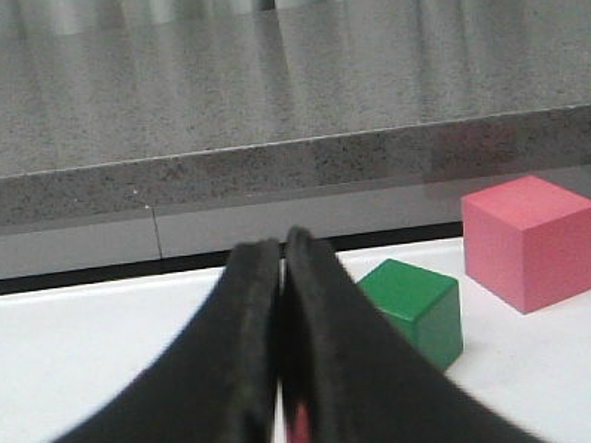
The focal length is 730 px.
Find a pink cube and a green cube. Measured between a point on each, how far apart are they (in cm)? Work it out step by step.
Pink cube: at (532, 231), depth ~ 44.7 cm
Green cube: at (419, 301), depth ~ 40.5 cm
Gap in the image plane ~ 8.3 cm
Depth gap = 44.7 - 40.5 = 4.2 cm
Total distance = sqrt(gap in the image plane**2 + depth gap**2) = sqrt(8.3**2 + 4.2**2) = 9.3 cm
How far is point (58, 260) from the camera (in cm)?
57.1
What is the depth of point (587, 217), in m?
0.461
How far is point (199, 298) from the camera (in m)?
0.528
